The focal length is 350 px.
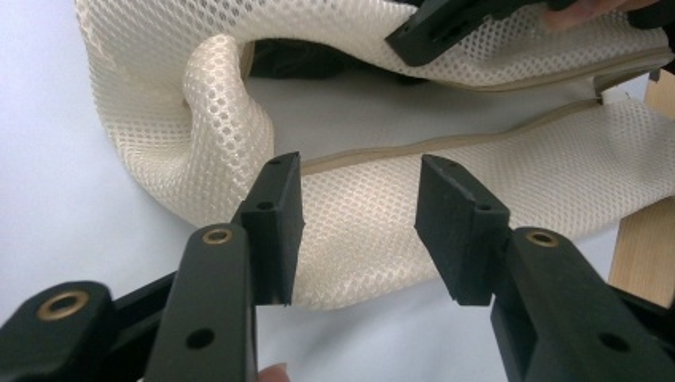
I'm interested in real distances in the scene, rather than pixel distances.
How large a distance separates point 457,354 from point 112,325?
0.420ft

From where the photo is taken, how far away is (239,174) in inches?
4.56

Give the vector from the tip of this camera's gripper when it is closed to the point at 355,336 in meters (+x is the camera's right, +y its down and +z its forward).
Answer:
(-0.003, 0.057, 0.028)

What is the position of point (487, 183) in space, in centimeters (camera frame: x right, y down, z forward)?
(8.0, -0.4, 18.3)

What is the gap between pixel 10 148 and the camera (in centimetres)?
16.6

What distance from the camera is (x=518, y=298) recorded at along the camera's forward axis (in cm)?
6.7

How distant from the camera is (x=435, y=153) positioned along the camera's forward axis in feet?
0.636

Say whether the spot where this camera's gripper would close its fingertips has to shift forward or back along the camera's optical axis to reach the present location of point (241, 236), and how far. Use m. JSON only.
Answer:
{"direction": "back", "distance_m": 0.037}

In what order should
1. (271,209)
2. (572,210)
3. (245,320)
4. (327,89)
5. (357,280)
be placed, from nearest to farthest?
(245,320) < (271,209) < (357,280) < (572,210) < (327,89)

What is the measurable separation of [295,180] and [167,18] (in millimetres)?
83

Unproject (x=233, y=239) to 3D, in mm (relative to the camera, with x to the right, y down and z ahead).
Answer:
(-22, 10, 74)

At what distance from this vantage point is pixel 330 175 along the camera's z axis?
0.172m

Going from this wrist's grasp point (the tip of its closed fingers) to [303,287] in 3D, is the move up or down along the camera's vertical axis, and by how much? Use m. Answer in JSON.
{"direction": "down", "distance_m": 0.035}

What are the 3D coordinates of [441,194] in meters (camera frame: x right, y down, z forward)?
(0.028, 0.001, 0.094)

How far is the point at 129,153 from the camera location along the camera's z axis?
162 millimetres

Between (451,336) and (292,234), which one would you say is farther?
(451,336)

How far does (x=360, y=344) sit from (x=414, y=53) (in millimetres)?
130

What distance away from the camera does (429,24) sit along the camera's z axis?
0.490ft

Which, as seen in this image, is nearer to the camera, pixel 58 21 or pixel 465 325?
pixel 465 325

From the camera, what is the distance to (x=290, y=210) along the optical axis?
90 mm

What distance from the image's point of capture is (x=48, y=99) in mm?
189

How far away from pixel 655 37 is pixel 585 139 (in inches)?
2.35

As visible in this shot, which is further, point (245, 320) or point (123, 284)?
point (123, 284)

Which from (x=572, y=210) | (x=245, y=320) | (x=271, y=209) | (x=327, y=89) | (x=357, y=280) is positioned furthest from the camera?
(x=327, y=89)

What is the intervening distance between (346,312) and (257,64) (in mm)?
162

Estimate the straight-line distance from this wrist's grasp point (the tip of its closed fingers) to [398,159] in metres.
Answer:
0.078

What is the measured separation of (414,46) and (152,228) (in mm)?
144
